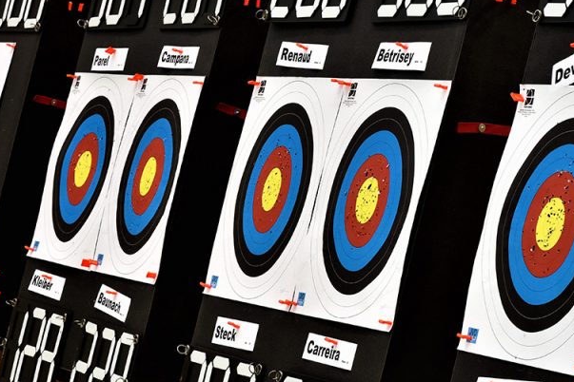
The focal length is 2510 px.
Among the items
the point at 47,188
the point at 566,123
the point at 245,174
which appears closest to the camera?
the point at 566,123

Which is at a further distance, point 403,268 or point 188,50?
point 188,50

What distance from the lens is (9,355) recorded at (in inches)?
308

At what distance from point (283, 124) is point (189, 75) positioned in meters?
0.87

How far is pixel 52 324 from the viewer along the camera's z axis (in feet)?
24.9

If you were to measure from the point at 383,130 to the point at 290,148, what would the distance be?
515mm

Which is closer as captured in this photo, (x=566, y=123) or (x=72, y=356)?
(x=566, y=123)

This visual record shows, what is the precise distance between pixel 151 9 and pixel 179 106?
65 centimetres

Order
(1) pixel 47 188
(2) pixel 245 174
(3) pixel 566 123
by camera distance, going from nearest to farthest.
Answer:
(3) pixel 566 123
(2) pixel 245 174
(1) pixel 47 188

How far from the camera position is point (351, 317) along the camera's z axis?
572 centimetres

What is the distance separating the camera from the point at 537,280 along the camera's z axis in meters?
5.10

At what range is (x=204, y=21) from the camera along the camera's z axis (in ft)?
24.0

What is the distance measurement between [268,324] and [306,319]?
0.19 m

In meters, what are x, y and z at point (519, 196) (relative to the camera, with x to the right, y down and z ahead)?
(0.49, 0.01, 5.28)

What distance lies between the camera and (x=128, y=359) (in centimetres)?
693

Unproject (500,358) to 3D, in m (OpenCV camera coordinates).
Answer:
(0.43, 0.34, 5.09)

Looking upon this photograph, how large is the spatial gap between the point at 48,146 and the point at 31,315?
1.06m

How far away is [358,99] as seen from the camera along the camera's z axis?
613cm

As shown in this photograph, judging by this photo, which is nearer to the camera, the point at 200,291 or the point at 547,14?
the point at 547,14

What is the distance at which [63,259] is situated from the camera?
25.3ft

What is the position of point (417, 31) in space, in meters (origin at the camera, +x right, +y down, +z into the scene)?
(0.31, -0.38, 5.96)

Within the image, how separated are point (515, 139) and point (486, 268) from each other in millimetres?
289

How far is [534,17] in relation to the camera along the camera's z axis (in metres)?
5.51
